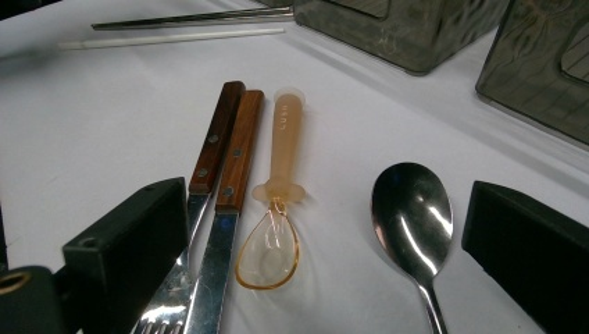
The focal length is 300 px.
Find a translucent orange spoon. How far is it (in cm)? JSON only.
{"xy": [268, 253], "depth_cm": 13.7}
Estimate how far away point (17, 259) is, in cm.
15.9
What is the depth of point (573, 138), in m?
0.158
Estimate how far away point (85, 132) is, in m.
0.225
